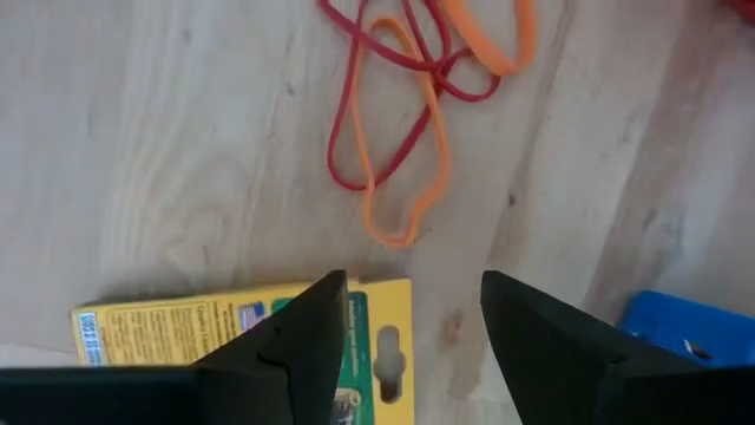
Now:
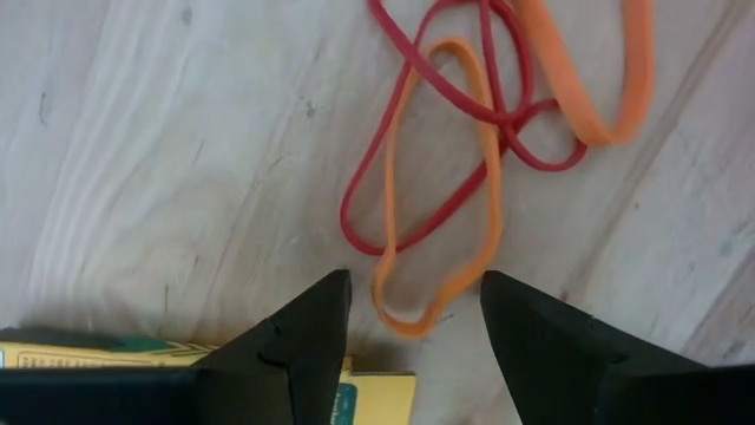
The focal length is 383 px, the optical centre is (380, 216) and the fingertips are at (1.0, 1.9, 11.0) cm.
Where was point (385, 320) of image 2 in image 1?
[379, 238]
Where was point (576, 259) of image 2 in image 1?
[513, 168]
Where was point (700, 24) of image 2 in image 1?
out of view
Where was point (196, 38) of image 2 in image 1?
[196, 50]
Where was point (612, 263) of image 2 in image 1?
[542, 167]
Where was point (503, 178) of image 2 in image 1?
[443, 114]
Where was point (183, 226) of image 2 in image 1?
[210, 196]
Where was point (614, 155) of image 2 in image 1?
[522, 80]
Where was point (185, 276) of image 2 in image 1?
[218, 235]
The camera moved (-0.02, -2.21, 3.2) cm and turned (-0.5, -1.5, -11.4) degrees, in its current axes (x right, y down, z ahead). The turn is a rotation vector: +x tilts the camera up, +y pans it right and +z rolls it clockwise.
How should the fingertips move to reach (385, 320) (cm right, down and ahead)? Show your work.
Match in image 1: (379, 238)
Lens distortion: small
Corrected for the turn = (379, 238) rotated by (0.5, 1.5, 11.4) degrees = (385, 235)
Disparity in y = 235 - 320 = -85 px
Pixels from centre = 235 - 216 = 19 px
Depth = (focal length × move down - pixels from centre × move ahead) / disparity = (383 × (-2.21) - 19 × 3.2) / (-85) = (-846.43 - 60.8) / (-85) = -907.23 / (-85) = 10.7 cm
Right of the camera = (x - centre x) × depth / focal length = (385 - 380) × 10.7 / 383 = 0.1 cm
Down from the camera = (y - centre y) × depth / focal length = (320 - 216) × 10.7 / 383 = 2.9 cm
Offset = (right, down, depth) - fingertips = (0.1, 2.9, 10.7) - (1.0, 1.9, 11.0) = (-0.9, 1.0, -0.3) cm
Would the fingertips close on that exact spot? yes
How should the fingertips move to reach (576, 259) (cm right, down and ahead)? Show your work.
Match in image 1: (513, 168)
Lens distortion: small
Corrected for the turn = (513, 168) rotated by (0.5, 1.5, 11.4) degrees = (532, 193)
Disparity in y = 193 - 259 = -66 px
Pixels from centre = 193 - 216 = -23 px
Depth = (focal length × move down - pixels from centre × move ahead) / disparity = (383 × (-2.21) - (-23) × 3.2) / (-66) = (-846.43 - (-73.6)) / (-66) = -772.83 / (-66) = 11.7 cm
Right of the camera = (x - centre x) × depth / focal length = (576 - 380) × 11.7 / 383 = 6.0 cm
Down from the camera = (y - centre y) × depth / focal length = (259 - 216) × 11.7 / 383 = 1.3 cm
Offset = (right, down, depth) - fingertips = (6.0, 1.3, 11.7) - (1.0, 1.9, 11.0) = (5.0, -0.6, 0.7) cm
Would the fingertips close on that exact spot? no
